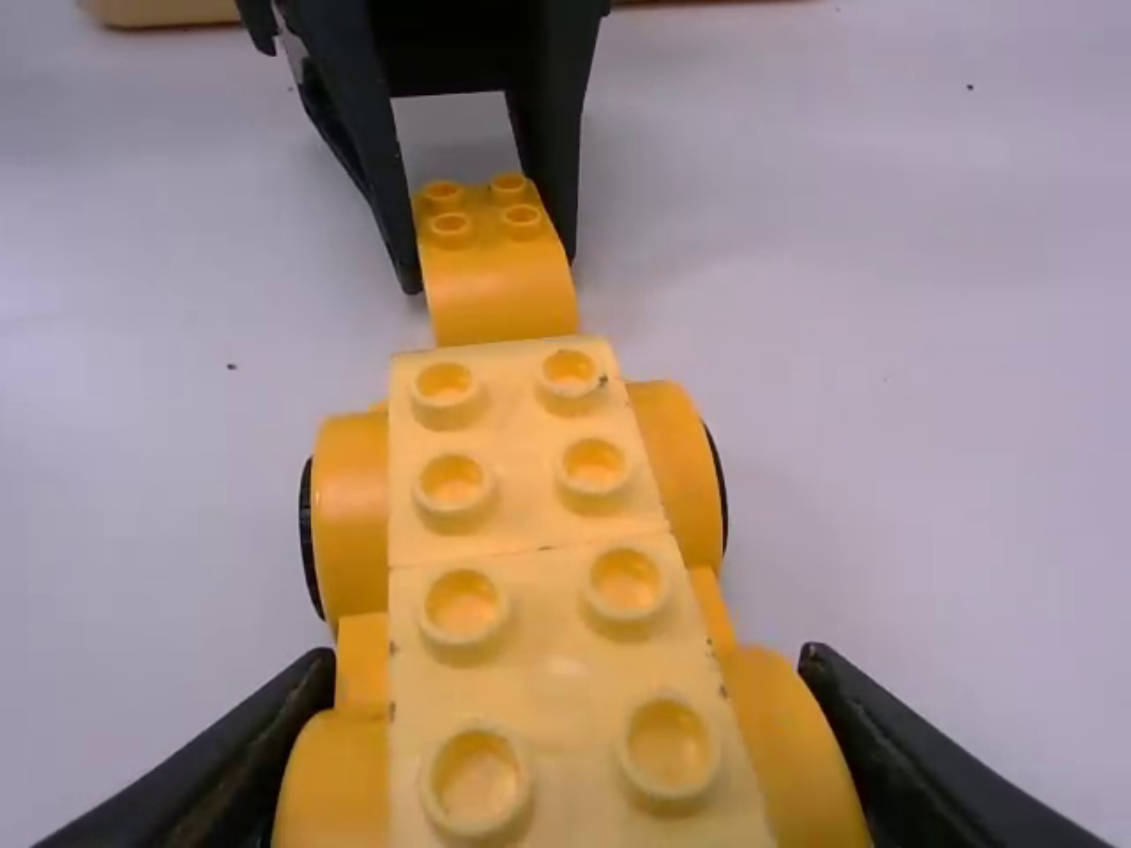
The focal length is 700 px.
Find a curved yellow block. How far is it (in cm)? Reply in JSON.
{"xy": [350, 449], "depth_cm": 9.5}
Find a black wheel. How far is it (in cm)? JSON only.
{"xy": [304, 484], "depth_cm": 10.0}
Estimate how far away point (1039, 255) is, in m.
0.19
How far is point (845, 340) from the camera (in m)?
0.16
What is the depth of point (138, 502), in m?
0.13
